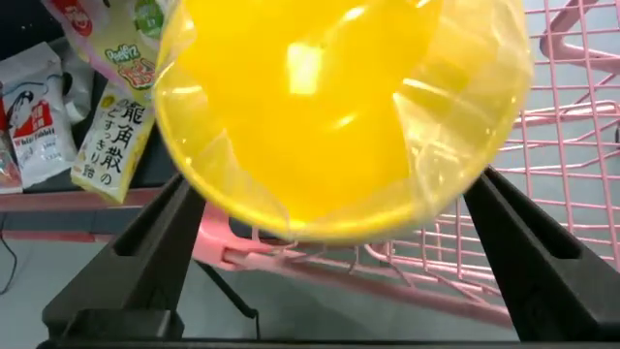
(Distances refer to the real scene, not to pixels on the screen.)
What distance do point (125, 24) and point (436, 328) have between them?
81.9cm

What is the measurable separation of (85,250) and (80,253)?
26 mm

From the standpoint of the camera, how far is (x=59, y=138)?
50.5cm

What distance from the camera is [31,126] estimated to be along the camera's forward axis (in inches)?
20.42

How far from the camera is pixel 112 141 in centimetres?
46.9

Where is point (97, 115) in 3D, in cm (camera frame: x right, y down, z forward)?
(-32.9, -9.2, 49.2)

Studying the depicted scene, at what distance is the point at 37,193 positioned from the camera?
543 millimetres

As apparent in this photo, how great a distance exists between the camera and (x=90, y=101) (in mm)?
540

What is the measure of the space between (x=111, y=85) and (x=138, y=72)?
0.760 feet

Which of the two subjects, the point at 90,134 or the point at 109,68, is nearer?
the point at 109,68

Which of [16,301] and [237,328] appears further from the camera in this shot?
[16,301]

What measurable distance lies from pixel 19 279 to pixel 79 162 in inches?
43.61

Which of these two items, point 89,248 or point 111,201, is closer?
point 111,201

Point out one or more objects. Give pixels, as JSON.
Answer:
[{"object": "yellow lid", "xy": [339, 107]}]

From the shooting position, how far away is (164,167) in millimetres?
457

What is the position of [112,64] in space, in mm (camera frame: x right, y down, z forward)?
(-202, -113, 325)

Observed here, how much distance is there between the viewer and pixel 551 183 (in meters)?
0.775

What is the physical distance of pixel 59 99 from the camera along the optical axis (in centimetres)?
50.9
